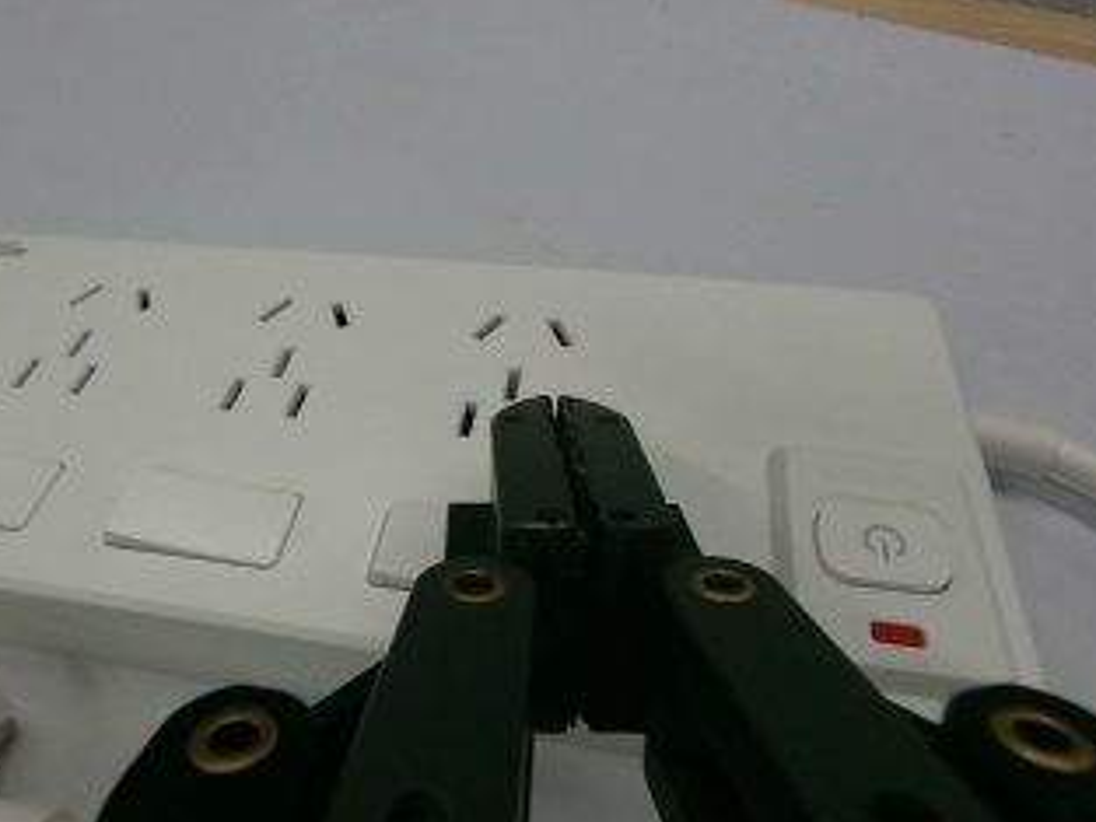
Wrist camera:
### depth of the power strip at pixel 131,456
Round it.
0.13 metres

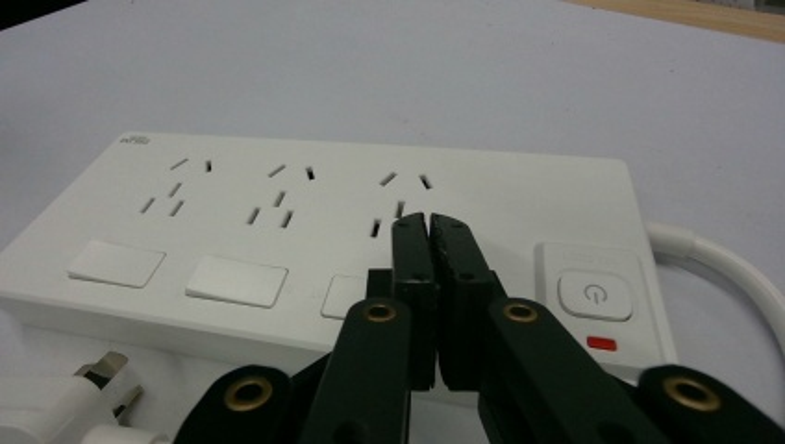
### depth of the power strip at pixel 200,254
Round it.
0.13 metres

